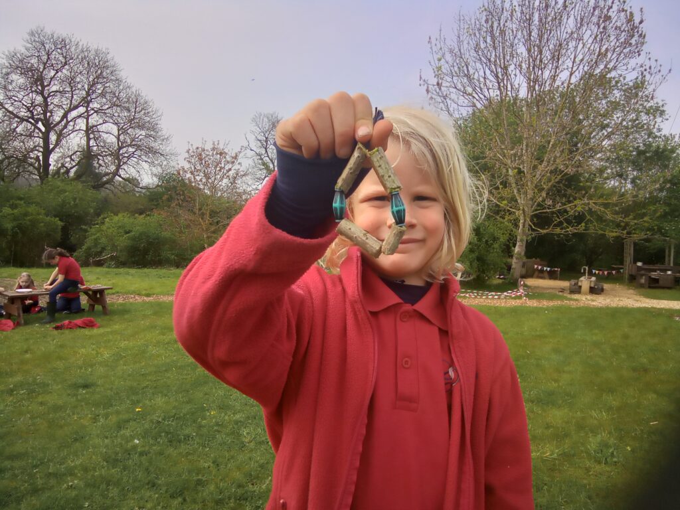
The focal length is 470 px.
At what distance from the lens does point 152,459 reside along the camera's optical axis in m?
4.92

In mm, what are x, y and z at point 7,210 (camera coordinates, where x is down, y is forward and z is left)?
(-2512, 26641, 18903)

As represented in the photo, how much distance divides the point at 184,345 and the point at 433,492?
100cm

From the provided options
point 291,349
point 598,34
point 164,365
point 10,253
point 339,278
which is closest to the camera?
point 291,349

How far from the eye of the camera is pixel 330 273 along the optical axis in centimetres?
229

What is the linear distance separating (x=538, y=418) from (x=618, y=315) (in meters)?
9.10

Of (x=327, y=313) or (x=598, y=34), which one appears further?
(x=598, y=34)

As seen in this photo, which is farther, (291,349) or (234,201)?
(234,201)

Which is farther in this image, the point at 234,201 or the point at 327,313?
the point at 234,201

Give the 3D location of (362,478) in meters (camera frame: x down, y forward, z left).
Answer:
(0.78, 1.63, -0.08)

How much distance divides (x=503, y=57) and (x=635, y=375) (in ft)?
51.7

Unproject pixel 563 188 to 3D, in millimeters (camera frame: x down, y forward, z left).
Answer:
(-3355, 23547, -11233)

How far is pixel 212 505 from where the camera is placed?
14.1 feet

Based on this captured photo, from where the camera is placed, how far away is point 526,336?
35.2ft

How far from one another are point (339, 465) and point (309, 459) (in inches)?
4.2

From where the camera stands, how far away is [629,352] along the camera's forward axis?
9.41 meters

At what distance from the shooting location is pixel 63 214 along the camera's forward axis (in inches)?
1270

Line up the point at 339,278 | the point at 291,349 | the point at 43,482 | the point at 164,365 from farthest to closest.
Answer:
1. the point at 164,365
2. the point at 43,482
3. the point at 339,278
4. the point at 291,349

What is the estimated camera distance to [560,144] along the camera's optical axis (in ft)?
65.9

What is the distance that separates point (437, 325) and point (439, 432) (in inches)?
15.7

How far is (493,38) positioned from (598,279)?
1560 cm

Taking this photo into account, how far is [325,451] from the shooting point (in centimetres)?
158

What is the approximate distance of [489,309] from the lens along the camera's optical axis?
14289mm
